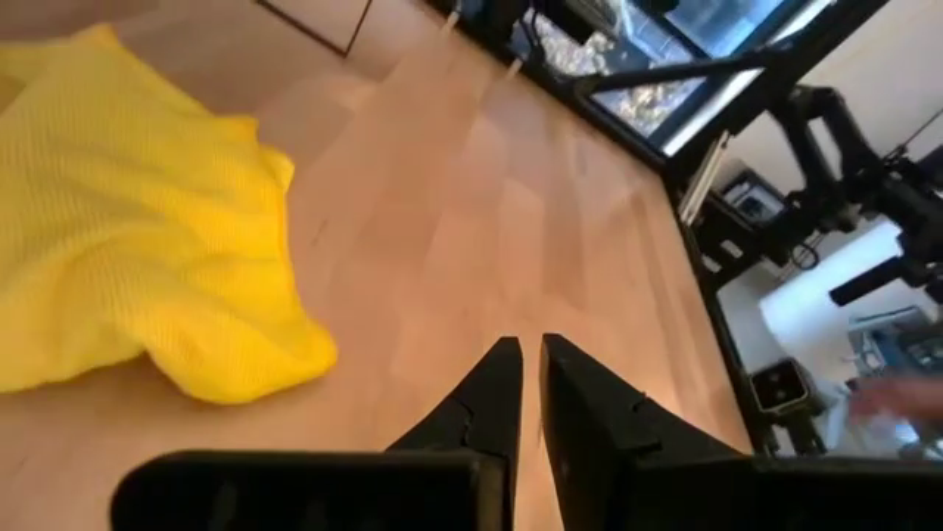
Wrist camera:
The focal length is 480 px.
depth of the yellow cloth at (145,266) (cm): 17.6
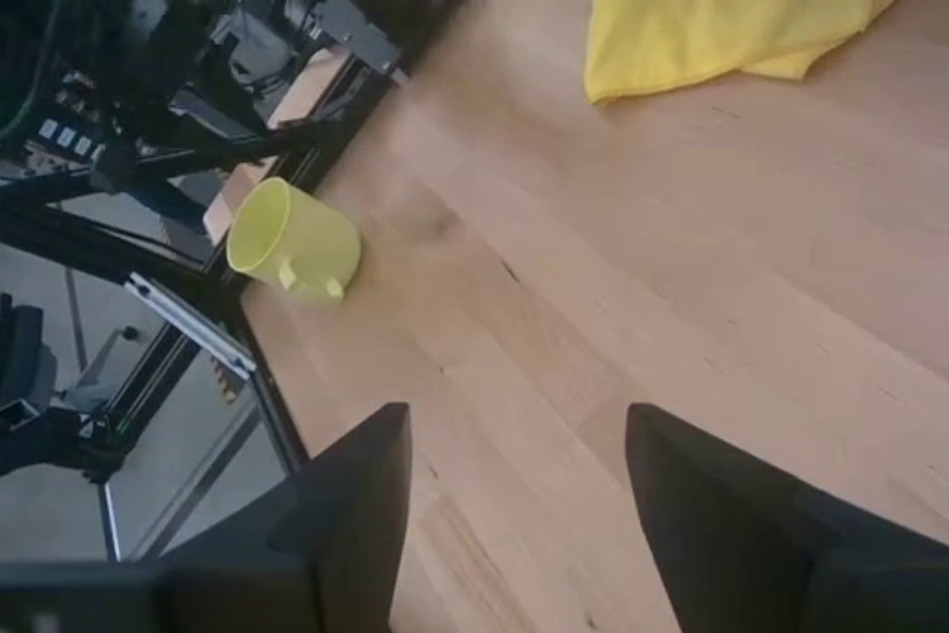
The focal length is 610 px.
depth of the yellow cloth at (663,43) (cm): 40.2
